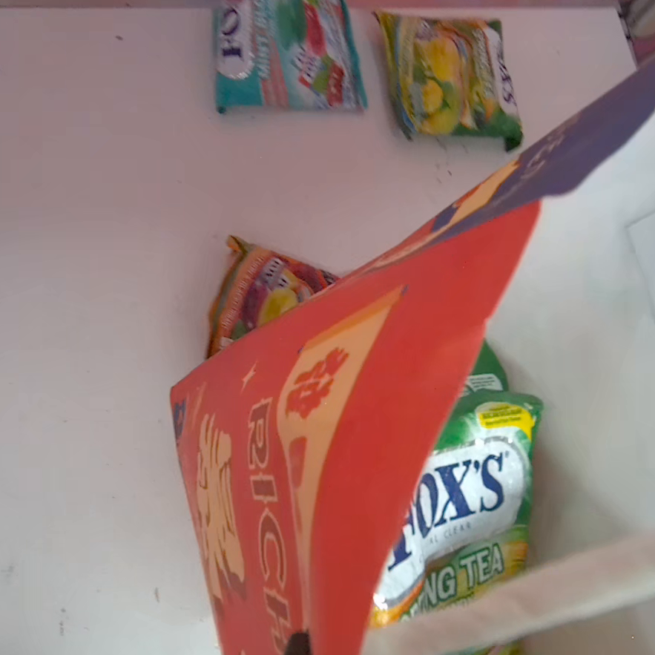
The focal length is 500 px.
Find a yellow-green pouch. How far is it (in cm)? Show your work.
Location: (450, 73)
Edges: (389, 90), (506, 70)
Span in pixels = √((506 - 389)² + (90 - 70)²) = 119 px
Physical span ≈ 12.5 cm
Distance = focal length · physical span / span in pixels = 500 · 12.5 / 119 = 52.5 cm
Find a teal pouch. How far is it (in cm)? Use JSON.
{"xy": [285, 50], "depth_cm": 45.5}
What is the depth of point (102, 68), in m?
0.448
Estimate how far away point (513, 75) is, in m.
0.565
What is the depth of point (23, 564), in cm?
36.5
